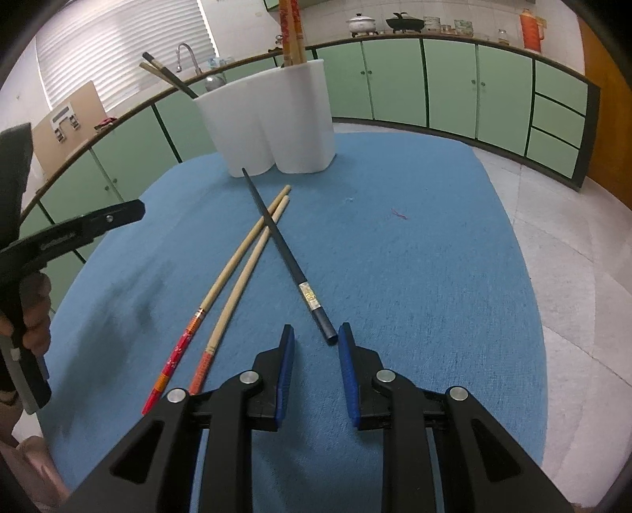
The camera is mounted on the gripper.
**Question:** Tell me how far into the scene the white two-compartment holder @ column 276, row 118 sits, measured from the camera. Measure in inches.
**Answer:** 8.2 inches.

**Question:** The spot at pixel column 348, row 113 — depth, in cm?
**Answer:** 177.1 centimeters.

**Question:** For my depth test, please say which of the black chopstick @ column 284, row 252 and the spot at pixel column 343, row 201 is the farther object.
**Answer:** The spot at pixel column 343, row 201.

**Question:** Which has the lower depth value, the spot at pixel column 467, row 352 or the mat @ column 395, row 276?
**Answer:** The spot at pixel column 467, row 352.

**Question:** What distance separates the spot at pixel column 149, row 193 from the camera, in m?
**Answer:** 0.378 meters.

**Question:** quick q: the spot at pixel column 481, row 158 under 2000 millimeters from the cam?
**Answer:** Yes.

